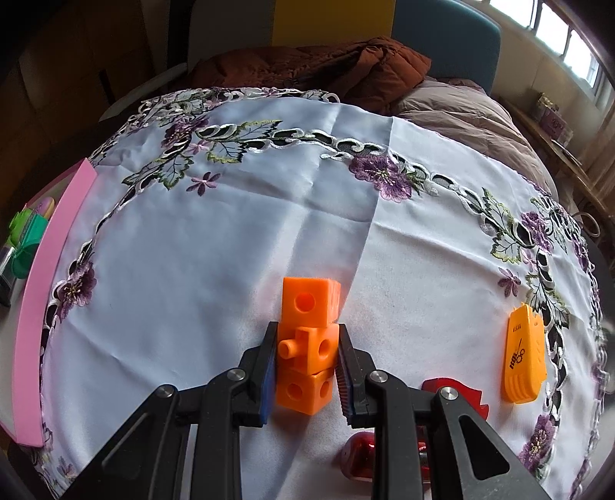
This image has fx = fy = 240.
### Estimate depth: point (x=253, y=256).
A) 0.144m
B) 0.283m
A

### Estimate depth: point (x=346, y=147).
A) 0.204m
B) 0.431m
A

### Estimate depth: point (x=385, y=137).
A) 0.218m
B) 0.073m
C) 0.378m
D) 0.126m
A

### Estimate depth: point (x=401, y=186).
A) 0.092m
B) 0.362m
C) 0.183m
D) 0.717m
C

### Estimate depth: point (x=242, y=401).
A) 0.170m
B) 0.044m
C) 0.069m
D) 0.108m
C

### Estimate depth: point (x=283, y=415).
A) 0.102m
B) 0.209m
A

